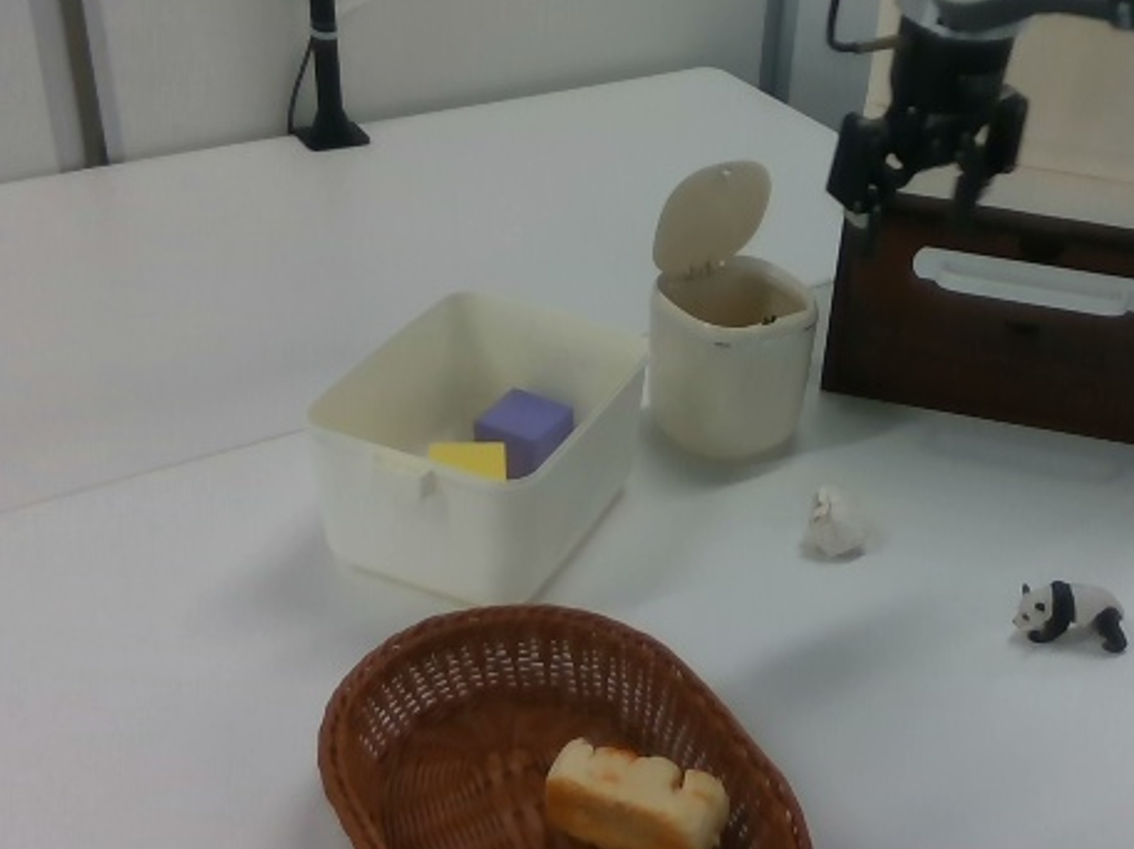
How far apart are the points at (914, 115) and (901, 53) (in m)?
0.041
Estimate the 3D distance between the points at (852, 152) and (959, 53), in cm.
9.6
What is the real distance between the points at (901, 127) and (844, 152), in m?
0.040
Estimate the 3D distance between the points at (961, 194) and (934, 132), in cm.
8.8
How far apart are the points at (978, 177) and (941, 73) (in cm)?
11.9
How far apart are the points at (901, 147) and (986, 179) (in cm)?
9.1
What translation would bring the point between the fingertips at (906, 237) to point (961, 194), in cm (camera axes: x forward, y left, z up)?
0.1, -3.9, 3.0
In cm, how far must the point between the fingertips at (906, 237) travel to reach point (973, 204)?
5.2
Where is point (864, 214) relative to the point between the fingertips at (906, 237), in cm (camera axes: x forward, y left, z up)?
-4.9, 3.4, 0.9
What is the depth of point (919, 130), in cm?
99.2
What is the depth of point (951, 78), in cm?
95.0
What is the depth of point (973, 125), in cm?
101.7
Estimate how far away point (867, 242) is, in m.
1.035
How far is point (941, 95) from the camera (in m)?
0.959
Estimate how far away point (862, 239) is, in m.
1.037
